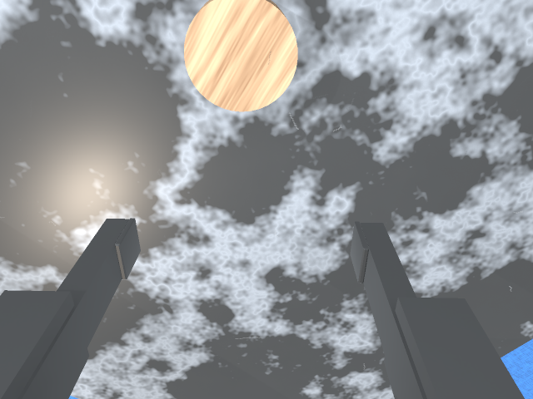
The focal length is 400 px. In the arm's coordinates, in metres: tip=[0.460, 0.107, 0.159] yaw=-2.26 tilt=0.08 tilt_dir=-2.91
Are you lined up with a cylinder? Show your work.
Cylinder: at (241, 53)
Where the gripper would land: (244, 153)
Offset right in the picture ≈ -0.001 m
Offset up in the picture ≈ 0.060 m
Picture right, in the arm's axes = (cos(yaw), sin(yaw)) = (cos(-2.26), sin(-2.26)) = (-0.636, -0.772)
Picture up, in the arm's axes = (-sin(yaw), cos(yaw)) = (0.772, -0.636)
Move = offset right * picture right + offset up * picture up = -0.001 * (-0.636, -0.772) + 0.060 * (0.772, -0.636) = (0.047, -0.037) m
Target = tip + move = (0.460, 0.107) + (0.047, -0.037) = (0.507, 0.070) m
Length of the move = sqrt(0.047^2 + (-0.037)^2) = 0.060 m
Lined up (within 0.02 m)? 0.060 >= 0.02, so no
